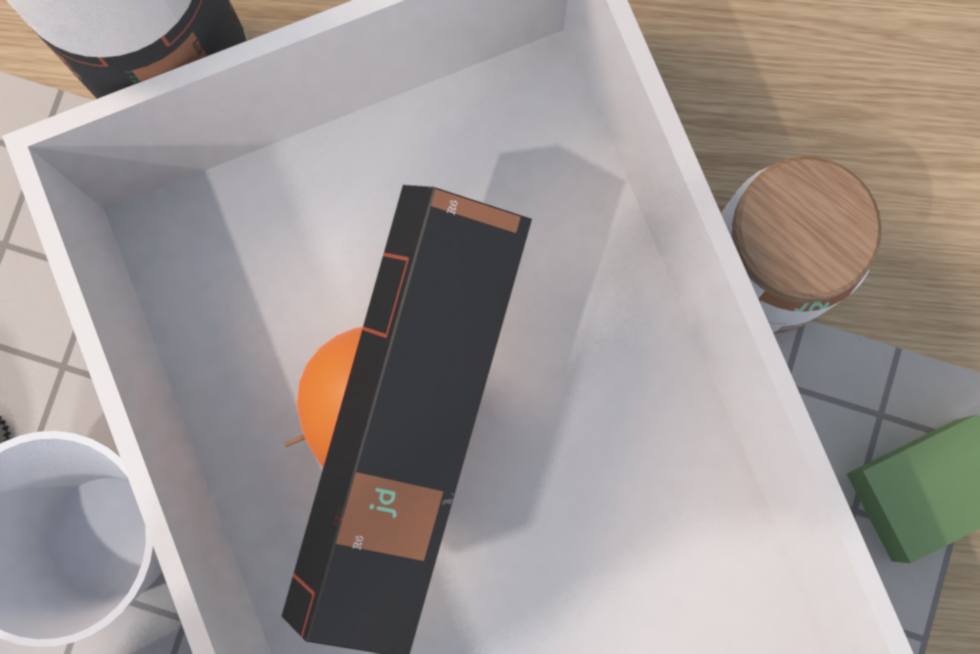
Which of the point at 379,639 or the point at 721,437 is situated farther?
the point at 721,437

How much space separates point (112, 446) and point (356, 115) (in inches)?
7.88

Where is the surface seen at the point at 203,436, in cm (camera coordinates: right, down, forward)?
(-13.8, 5.3, 68.4)

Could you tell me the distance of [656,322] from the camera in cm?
69.1

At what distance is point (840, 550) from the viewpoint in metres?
0.570

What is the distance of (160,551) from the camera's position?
56.0 centimetres

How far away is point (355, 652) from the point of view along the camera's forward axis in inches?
26.35

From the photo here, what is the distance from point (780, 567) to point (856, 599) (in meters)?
0.100

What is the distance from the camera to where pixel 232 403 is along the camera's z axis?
0.686m

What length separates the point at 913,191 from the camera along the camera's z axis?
704 millimetres

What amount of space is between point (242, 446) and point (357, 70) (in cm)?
18.7

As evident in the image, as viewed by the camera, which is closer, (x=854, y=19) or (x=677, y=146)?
(x=677, y=146)

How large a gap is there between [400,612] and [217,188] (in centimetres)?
23.9

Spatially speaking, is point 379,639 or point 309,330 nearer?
point 379,639

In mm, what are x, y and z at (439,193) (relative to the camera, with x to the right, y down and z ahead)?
(-20, -53, 570)

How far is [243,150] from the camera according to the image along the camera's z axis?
0.696 m

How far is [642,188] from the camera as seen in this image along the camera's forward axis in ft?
2.209
